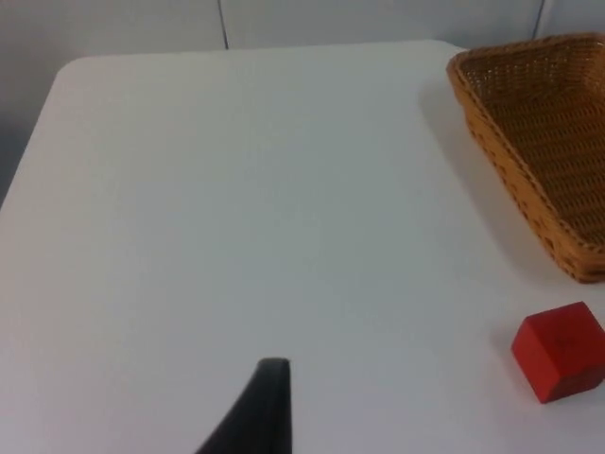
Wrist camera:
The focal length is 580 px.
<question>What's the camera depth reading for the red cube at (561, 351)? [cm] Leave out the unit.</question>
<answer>40.9</answer>
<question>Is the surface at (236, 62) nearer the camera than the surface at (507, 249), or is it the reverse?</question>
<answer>surface at (507, 249)</answer>
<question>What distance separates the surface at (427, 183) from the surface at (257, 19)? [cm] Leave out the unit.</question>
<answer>31.1</answer>
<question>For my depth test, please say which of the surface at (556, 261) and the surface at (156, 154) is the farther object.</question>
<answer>surface at (156, 154)</answer>
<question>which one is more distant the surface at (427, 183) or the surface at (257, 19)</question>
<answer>surface at (257, 19)</answer>
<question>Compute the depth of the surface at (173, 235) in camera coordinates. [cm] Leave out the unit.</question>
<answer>55.3</answer>
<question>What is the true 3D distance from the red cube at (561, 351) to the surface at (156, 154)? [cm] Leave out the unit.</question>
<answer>43.8</answer>
